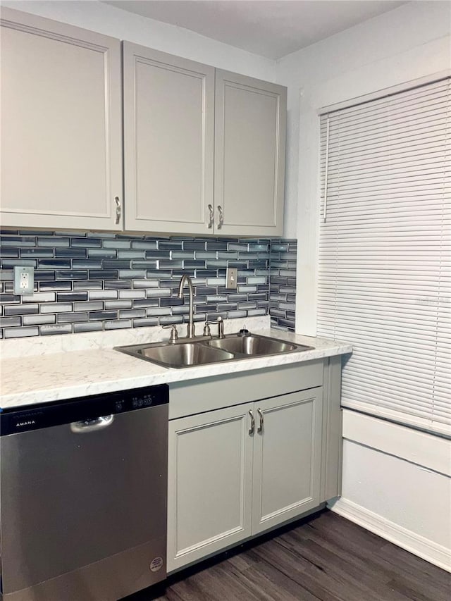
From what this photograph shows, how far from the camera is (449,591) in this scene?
204 centimetres

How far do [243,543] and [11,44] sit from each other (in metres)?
2.29

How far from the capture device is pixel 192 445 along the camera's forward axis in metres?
2.02

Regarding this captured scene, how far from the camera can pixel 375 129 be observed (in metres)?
2.42

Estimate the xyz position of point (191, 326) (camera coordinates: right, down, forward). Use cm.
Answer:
(-18, 14, 260)

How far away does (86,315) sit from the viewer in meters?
2.32

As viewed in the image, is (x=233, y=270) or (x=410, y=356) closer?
(x=410, y=356)

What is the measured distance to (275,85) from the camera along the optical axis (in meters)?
2.58

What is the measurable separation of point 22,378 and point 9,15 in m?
1.28

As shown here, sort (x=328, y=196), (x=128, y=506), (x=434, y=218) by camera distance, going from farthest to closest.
1. (x=328, y=196)
2. (x=434, y=218)
3. (x=128, y=506)

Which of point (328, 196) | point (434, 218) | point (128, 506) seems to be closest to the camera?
point (128, 506)

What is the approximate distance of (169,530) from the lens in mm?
1969

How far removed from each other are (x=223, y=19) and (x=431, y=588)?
2721mm

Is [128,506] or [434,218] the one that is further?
[434,218]

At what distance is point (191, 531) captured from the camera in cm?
204

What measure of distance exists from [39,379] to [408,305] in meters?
1.64

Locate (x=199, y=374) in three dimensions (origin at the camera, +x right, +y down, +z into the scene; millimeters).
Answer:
(-104, 292, 1953)

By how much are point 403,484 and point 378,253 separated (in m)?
1.12

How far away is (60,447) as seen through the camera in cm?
166

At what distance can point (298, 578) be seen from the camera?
209cm

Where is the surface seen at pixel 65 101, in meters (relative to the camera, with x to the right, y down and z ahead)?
(-0.61, -0.76, 1.89)

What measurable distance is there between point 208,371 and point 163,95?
1214mm
